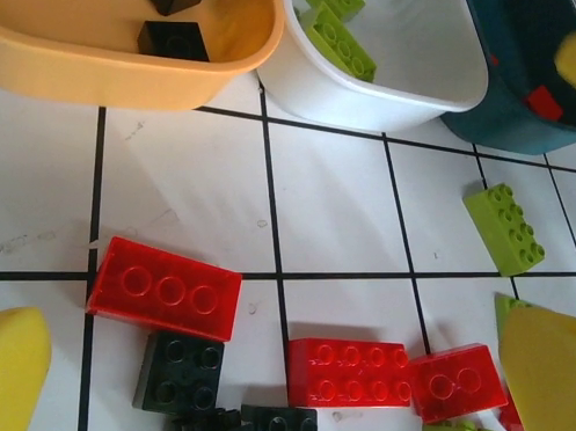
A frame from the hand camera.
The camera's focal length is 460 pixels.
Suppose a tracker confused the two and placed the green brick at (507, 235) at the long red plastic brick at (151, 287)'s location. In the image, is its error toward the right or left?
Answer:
left
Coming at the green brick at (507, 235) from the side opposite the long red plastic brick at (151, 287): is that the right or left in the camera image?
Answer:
right
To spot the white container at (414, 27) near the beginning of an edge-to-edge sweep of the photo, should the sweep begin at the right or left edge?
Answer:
right
